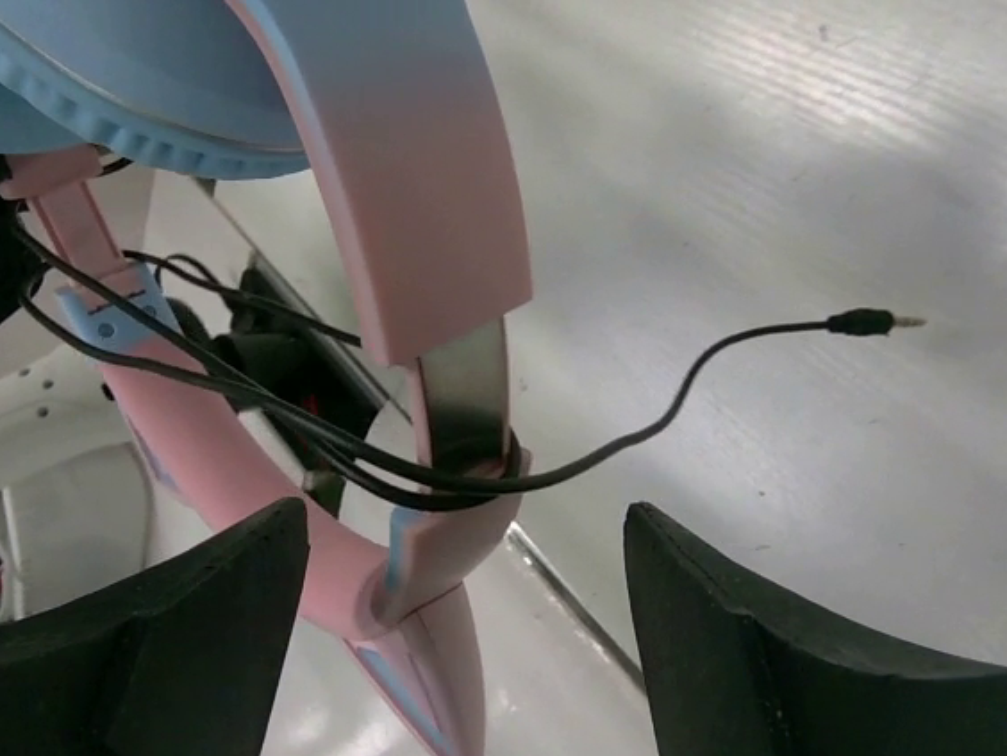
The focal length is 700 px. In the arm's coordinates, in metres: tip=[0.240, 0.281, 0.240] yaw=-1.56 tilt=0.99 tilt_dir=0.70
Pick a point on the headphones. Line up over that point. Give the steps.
Headphones: at (370, 93)
Spot straight below the gripper: (831, 409)
Offset right in the picture ≈ 0.035 m, after correcting for the viewing angle (in raw pixels, the point is left of the landing spot)
Offset up in the picture ≈ 0.069 m
Picture right, in the arm's axes = (cos(yaw), sin(yaw)) = (cos(-1.56), sin(-1.56)) = (0.011, -1.000)
Picture up, in the arm's axes = (-sin(yaw), cos(yaw)) = (1.000, 0.011)
Move = offset right × picture right + offset up × picture up = 0.035 × (0.011, -1.000) + 0.069 × (1.000, 0.011) = (0.069, -0.034) m
Goal = tip + move = (0.240, 0.281) + (0.069, -0.034) = (0.309, 0.247) m
Length of the move = √(0.069² + (-0.034)²) = 0.077 m
Lined up to begin with (within 0.02 m)? 0.077 ≥ 0.02, so no
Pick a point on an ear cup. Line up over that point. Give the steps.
Ear cup: at (163, 81)
Spot straight below the gripper: (831, 409)
Offset right in the picture ≈ 0.012 m, after correcting for the viewing angle (in raw pixels, the point is left of the landing spot)
Offset up in the picture ≈ 0.071 m
Picture right, in the arm's axes = (cos(yaw), sin(yaw)) = (cos(-1.56), sin(-1.56)) = (0.011, -1.000)
Picture up, in the arm's axes = (-sin(yaw), cos(yaw)) = (1.000, 0.011)
Move = offset right × picture right + offset up × picture up = 0.012 × (0.011, -1.000) + 0.071 × (1.000, 0.011) = (0.071, -0.011) m
Goal = tip + move = (0.240, 0.281) + (0.071, -0.011) = (0.311, 0.270) m
Length of the move = √(0.071² + (-0.011)²) = 0.072 m
Lined up to begin with (within 0.02 m)? 0.072 ≥ 0.02, so no
